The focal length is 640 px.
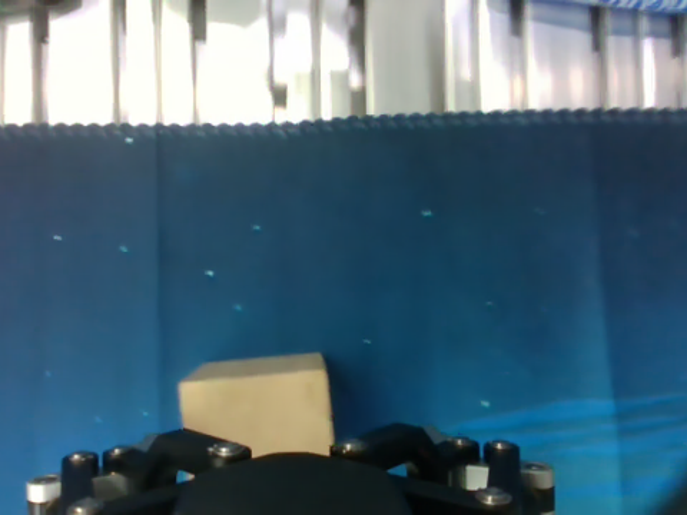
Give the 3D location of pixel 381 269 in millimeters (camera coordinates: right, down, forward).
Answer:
(19, 6, 320)

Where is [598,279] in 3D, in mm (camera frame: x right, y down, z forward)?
(124, 11, 326)

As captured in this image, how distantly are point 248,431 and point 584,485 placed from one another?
0.171 meters

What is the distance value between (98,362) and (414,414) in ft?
0.514

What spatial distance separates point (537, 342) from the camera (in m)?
0.323

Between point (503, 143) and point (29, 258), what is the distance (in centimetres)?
24.1

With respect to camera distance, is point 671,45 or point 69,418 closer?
point 69,418

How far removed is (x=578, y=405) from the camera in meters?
0.322

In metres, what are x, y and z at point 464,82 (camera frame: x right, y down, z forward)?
(0.060, -0.088, 0.328)

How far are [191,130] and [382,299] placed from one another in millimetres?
127

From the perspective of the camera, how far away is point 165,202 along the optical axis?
316 millimetres

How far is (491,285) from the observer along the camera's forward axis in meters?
0.323

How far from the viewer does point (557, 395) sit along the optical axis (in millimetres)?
322

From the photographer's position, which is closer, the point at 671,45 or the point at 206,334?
the point at 206,334

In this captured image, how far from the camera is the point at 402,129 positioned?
0.324 meters

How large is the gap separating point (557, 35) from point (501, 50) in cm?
2.9

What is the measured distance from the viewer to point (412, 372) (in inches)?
12.56

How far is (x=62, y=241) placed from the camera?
0.313 metres

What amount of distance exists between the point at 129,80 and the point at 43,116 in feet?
0.152

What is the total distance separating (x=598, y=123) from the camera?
0.329m
